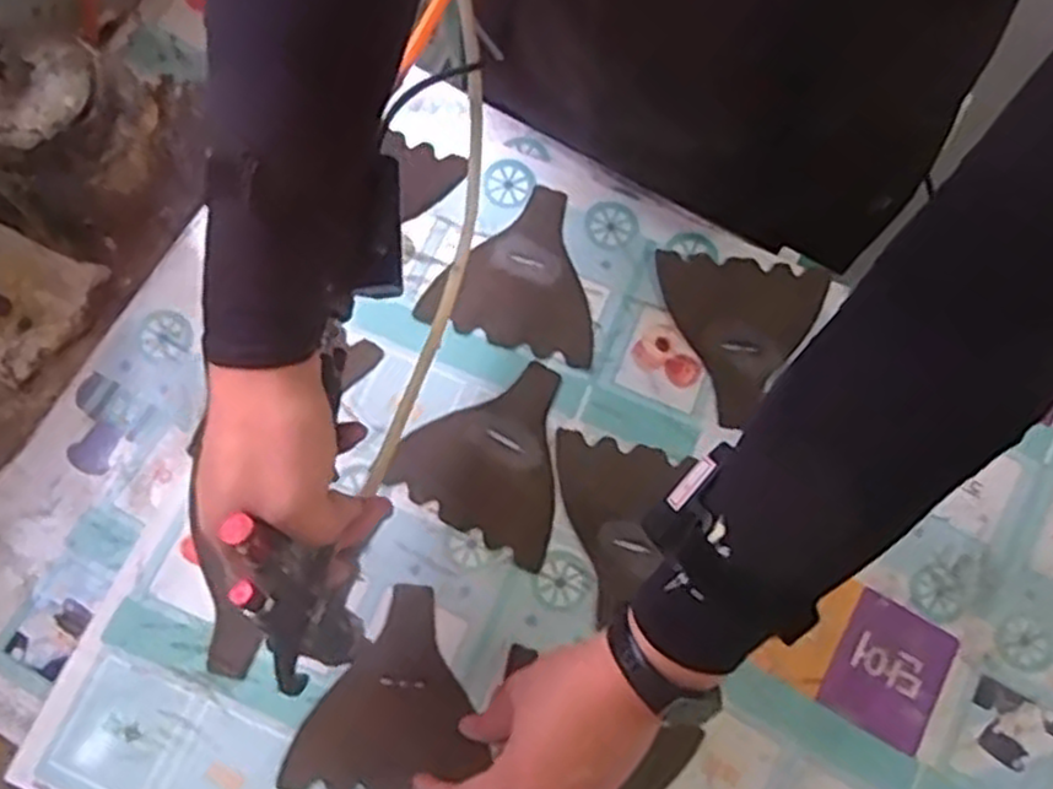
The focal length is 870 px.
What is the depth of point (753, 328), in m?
0.62
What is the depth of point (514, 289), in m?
0.62
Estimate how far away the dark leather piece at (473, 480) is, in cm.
59.0
